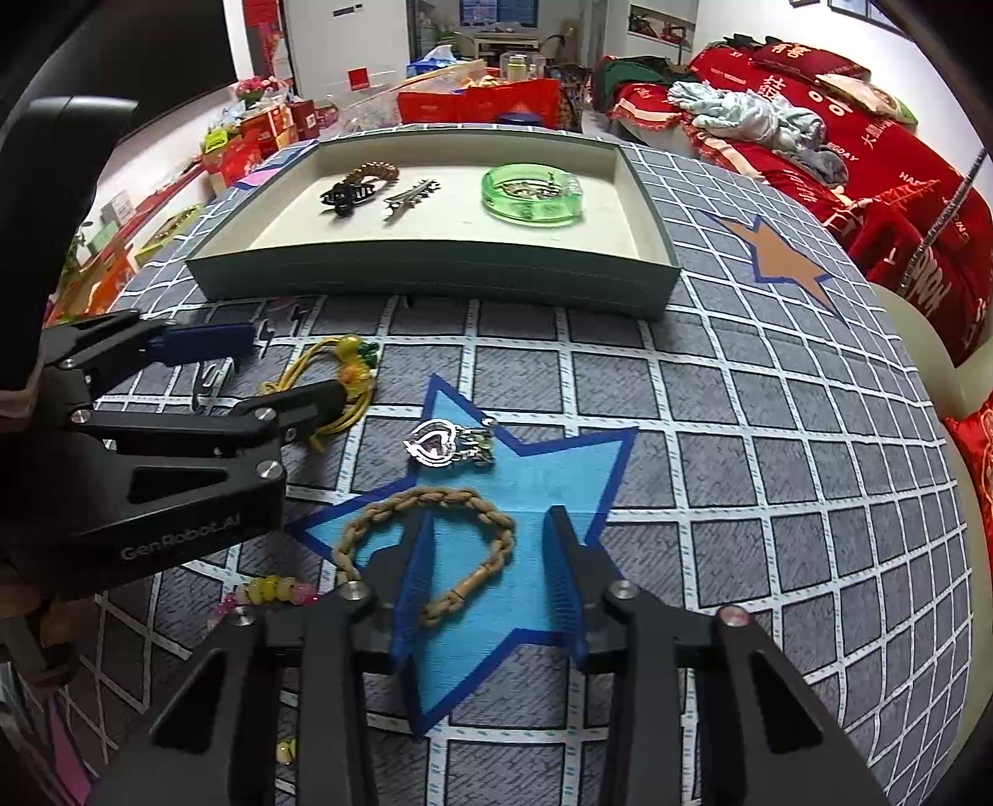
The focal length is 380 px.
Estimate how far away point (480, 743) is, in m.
0.089
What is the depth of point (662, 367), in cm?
16.5
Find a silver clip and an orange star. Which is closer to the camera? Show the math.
Silver clip: pixel (439, 443), depth: about 14.0 cm
Orange star: pixel (777, 261), depth: about 23.2 cm
Comparison: 14.0 < 23.2
Closer to the camera: silver clip
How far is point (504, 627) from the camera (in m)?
0.110
